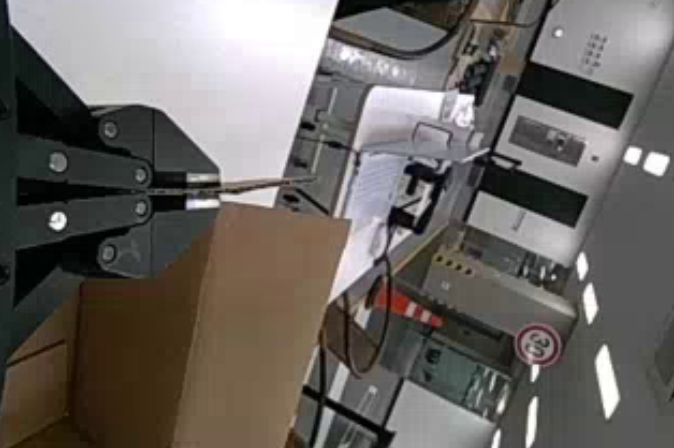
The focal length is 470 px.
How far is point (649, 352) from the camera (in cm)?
438.4
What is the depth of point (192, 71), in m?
0.36
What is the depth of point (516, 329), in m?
8.01
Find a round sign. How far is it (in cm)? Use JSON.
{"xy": [539, 346], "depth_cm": 474.7}
